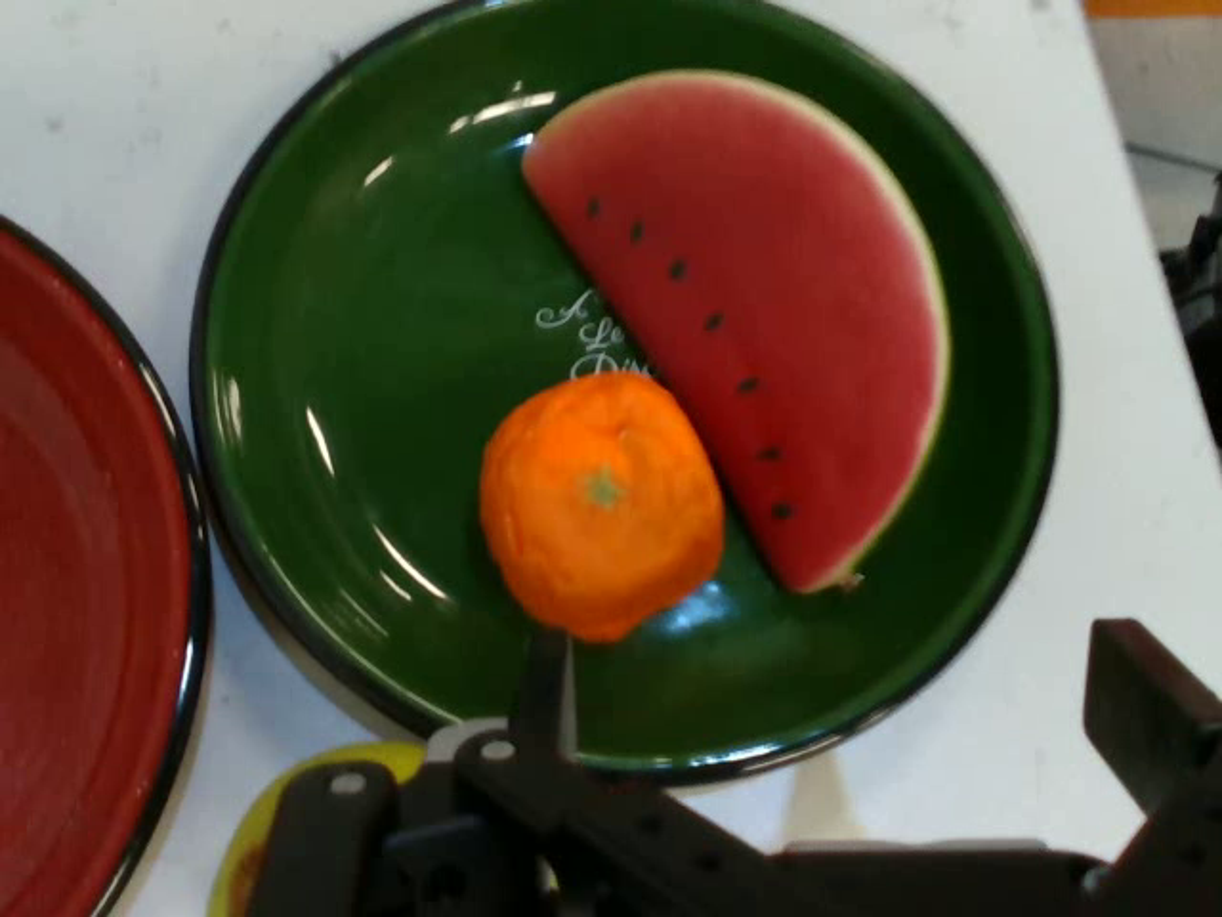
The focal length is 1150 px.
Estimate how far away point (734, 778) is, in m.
0.27
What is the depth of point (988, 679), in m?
0.31
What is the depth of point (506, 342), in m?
0.32
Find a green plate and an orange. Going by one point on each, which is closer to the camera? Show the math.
Green plate: at (392, 295), depth ≈ 32.4 cm
Orange: at (600, 495), depth ≈ 26.6 cm
Compare the depths: 26.6 < 32.4
Answer: orange
